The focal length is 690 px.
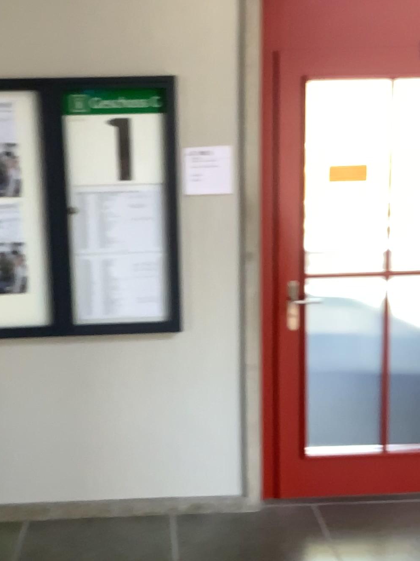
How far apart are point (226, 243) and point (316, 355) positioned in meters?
0.69

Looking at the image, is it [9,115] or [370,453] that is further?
[370,453]

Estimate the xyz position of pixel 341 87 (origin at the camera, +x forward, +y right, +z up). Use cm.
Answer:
(309, 59, 86)

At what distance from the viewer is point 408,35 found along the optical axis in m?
3.08

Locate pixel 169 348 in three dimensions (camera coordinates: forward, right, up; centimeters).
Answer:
(316, -19, -31)

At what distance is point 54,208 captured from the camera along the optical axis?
9.85 feet

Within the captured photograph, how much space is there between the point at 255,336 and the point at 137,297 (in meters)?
0.58

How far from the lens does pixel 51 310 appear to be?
3.08m

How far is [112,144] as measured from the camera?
9.75 feet

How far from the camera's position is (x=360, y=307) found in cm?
324

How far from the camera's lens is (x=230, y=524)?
3160 mm

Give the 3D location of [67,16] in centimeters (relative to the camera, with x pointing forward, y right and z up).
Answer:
(287, -60, 112)

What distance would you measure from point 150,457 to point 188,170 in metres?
1.35

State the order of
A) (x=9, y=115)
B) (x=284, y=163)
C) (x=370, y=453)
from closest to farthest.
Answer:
(x=9, y=115) < (x=284, y=163) < (x=370, y=453)

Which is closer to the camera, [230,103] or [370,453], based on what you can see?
[230,103]

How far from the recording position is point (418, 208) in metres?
3.19

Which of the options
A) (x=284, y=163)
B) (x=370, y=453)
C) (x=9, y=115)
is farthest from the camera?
(x=370, y=453)

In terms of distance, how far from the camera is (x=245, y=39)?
296 centimetres

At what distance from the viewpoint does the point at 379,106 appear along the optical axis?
10.2 feet

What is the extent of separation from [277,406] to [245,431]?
197 millimetres

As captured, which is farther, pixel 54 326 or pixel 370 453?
pixel 370 453

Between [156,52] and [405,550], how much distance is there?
7.73 feet

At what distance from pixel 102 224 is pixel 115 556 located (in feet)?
4.64
